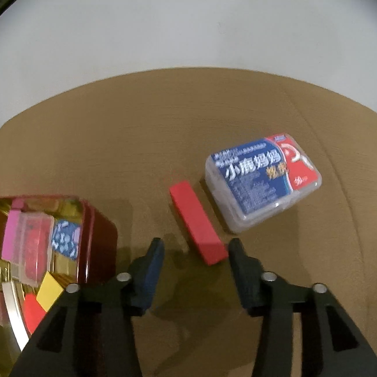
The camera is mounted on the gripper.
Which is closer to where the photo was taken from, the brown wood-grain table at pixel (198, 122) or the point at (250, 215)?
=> point at (250, 215)
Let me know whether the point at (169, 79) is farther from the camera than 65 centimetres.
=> No.
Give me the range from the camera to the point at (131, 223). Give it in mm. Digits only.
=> 148
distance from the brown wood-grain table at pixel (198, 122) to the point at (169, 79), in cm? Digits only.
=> 12.7
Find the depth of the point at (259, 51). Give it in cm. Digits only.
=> 24.4
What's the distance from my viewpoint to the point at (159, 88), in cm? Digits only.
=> 24.8
